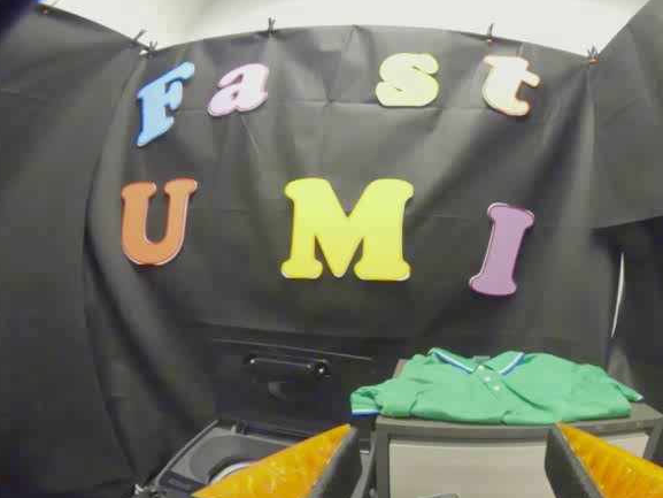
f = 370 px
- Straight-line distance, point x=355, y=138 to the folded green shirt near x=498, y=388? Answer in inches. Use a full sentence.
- The distance separating point x=355, y=138 and the folded green shirt near x=498, y=388 is roughly 33.6 inches.
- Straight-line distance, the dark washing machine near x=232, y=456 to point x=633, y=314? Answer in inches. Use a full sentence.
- The distance separating the dark washing machine near x=232, y=456 and point x=633, y=314 is roughly 42.4 inches.
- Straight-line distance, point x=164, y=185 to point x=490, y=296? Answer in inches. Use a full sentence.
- The distance separating point x=164, y=185 and point x=490, y=296 is roughly 44.3 inches.
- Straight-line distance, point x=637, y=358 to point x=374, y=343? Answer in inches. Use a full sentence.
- The distance separating point x=637, y=358 and point x=374, y=343 is roughly 29.4 inches.
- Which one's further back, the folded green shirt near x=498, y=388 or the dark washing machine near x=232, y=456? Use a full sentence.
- Of the folded green shirt near x=498, y=388 and the dark washing machine near x=232, y=456, the more remote from the camera is the dark washing machine.
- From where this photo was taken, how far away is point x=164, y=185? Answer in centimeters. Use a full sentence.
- The z-distance from the camera to point x=164, y=185 is 116.0 centimeters.
